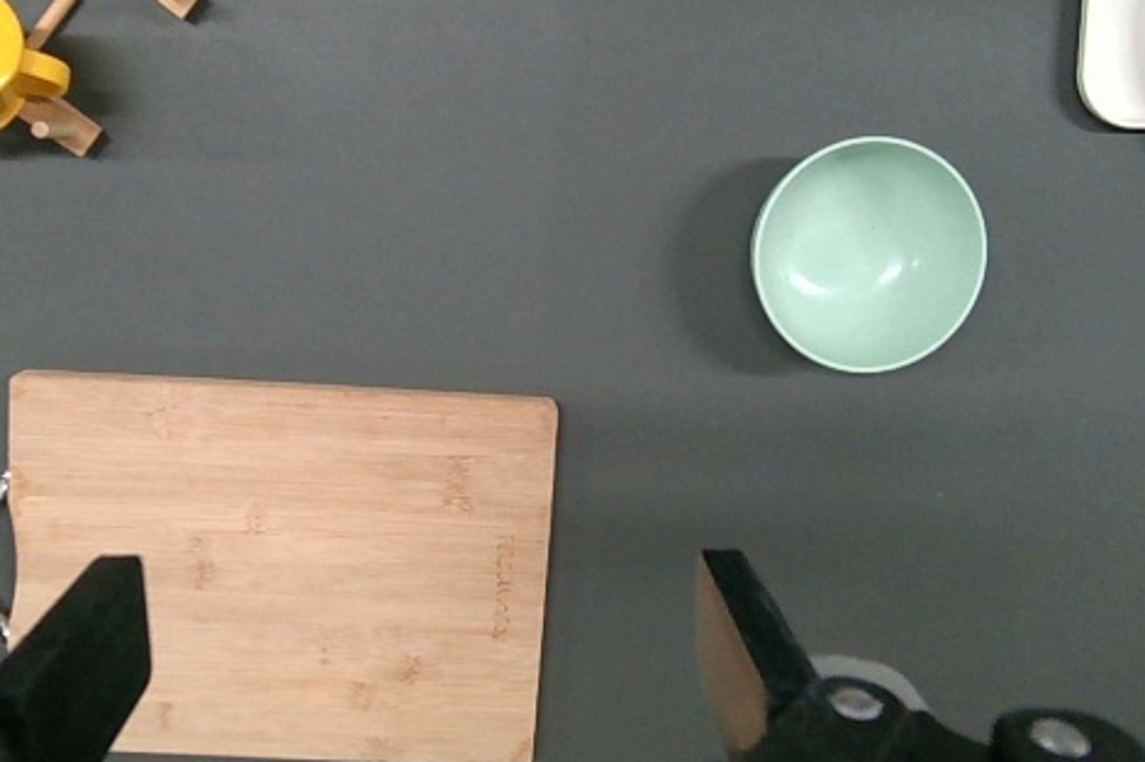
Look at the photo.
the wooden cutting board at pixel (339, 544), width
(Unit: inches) 12.8 in
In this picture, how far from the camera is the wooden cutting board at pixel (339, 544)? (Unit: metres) 0.583 m
